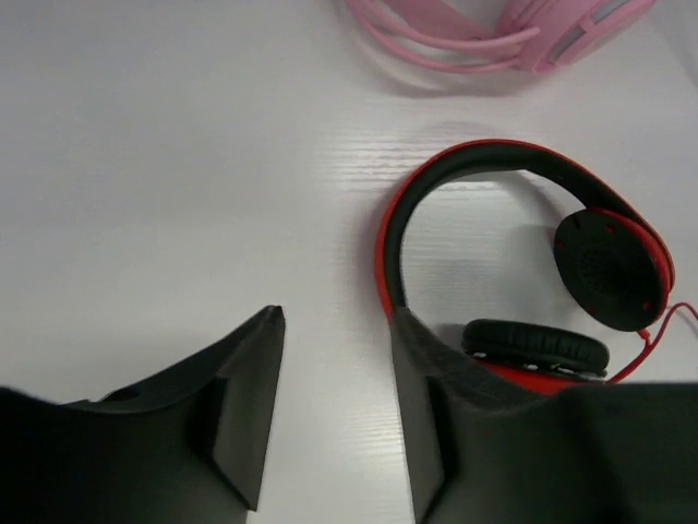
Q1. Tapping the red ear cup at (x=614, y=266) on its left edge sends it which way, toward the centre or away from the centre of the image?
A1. Away from the centre

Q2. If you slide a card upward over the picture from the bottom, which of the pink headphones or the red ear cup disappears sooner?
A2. The red ear cup

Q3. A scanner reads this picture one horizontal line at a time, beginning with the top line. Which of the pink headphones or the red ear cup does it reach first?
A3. The pink headphones

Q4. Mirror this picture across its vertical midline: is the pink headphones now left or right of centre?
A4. Left

